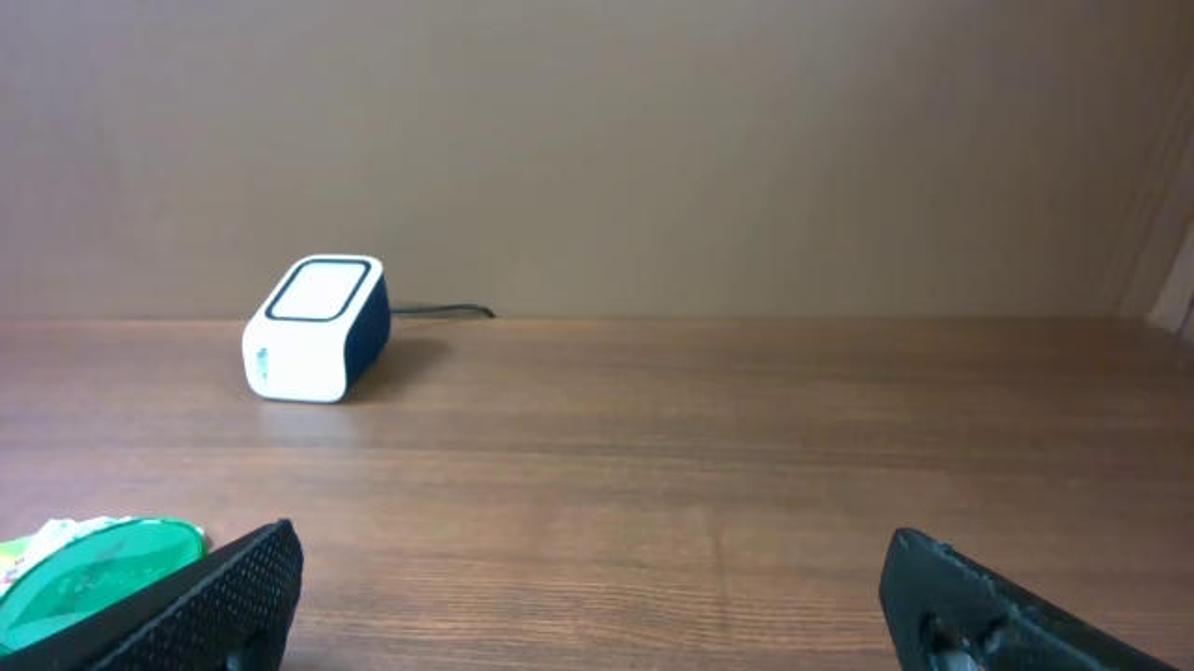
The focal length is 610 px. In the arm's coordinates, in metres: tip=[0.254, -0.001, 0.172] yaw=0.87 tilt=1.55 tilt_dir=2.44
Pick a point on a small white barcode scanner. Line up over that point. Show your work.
Small white barcode scanner: at (318, 332)
Going straight down, the gripper lands: below the picture
Offset right in the picture ≈ -0.221 m
Offset up in the picture ≈ 0.361 m
Picture right, in the arm's axes = (cos(yaw), sin(yaw)) = (cos(0.87), sin(0.87)) = (0.645, 0.764)
Picture up, in the arm's axes = (-sin(yaw), cos(yaw)) = (-0.764, 0.645)
Move = offset right × picture right + offset up × picture up = -0.221 × (0.645, 0.764) + 0.361 × (-0.764, 0.645) = (-0.418, 0.064) m
Target = tip + move = (0.254, -0.001) + (-0.418, 0.064) = (-0.164, 0.063) m
Length of the move = √((-0.418)² + 0.064²) = 0.423 m
Lined up to begin with (within 0.02 m)? 0.423 ≥ 0.02, so no
